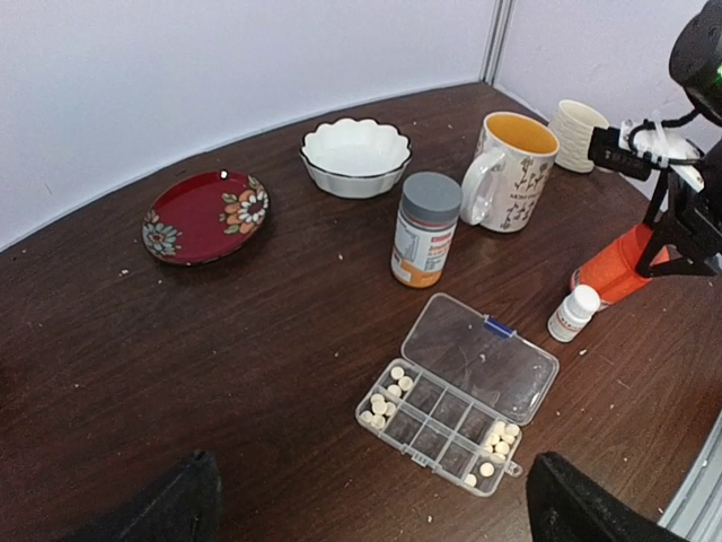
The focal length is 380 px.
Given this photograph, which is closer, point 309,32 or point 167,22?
point 167,22

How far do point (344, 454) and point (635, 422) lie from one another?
0.931 ft

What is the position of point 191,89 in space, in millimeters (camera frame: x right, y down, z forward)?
(-259, -277, 458)

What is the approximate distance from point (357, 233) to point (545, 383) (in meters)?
0.25

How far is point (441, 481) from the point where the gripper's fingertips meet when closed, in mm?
212

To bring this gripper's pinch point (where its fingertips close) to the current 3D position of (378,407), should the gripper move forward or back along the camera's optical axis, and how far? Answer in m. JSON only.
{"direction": "forward", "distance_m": 0.204}

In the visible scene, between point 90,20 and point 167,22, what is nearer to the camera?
point 90,20

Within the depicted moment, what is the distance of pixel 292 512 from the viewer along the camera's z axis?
0.25 meters

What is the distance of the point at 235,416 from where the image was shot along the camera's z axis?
0.29 m

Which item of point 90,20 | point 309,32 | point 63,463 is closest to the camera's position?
point 63,463

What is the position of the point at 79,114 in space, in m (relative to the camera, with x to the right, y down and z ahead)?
(-0.397, -0.228, 0.377)

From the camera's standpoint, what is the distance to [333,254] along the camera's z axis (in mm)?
404

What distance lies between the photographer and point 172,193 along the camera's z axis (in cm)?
42.8

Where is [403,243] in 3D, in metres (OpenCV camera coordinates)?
(0.029, -0.035, 0.340)

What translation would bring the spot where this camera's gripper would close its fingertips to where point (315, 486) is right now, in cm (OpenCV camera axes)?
(-4.4, 10.4, 17.0)

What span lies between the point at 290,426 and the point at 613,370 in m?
0.32

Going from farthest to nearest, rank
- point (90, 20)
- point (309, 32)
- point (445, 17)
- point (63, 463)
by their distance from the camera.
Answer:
point (445, 17)
point (309, 32)
point (90, 20)
point (63, 463)

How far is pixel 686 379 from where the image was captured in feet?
1.06

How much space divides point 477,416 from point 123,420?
0.31 m

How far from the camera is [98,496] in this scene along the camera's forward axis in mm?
232

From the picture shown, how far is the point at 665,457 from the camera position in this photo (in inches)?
10.72

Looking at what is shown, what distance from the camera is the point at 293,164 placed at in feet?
1.63

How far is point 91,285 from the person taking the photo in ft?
1.18

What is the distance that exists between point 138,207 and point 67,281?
13.9 cm

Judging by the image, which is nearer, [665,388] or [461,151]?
[665,388]

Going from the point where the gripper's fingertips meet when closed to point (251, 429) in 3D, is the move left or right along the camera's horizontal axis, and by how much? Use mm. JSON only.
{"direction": "left", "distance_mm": 100}

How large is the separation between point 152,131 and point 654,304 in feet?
2.38
